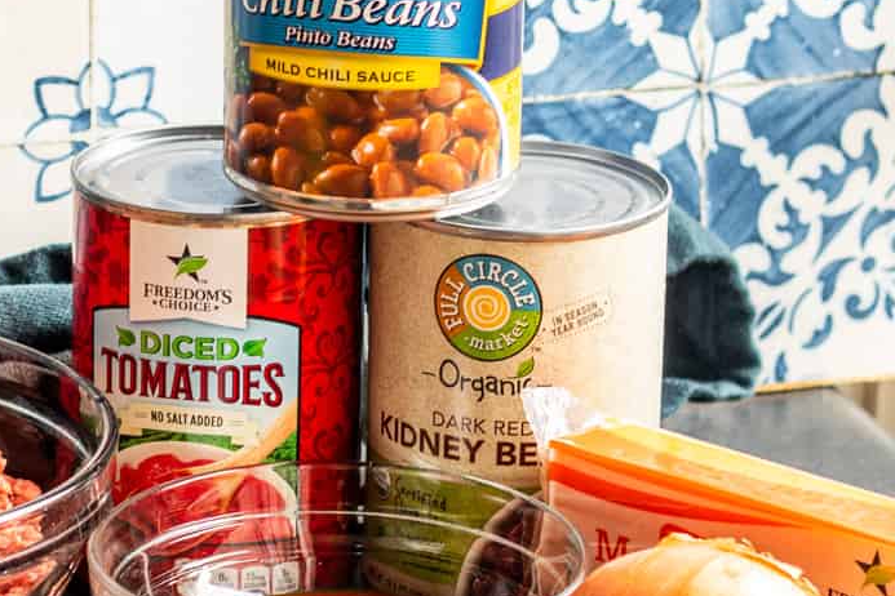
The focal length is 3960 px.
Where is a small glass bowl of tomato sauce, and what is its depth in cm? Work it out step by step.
Position in the image: (331, 574)
Edges: (89, 574), (583, 574)
Span in the image = 583 - 89 = 494 px
Real span ≈ 12.1 cm
Depth = focal length * real span / span in the image = 3960 * 12.1 / 494 = 97.0 cm
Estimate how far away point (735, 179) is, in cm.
122.3
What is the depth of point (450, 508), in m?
0.97
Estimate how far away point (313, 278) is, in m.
0.96
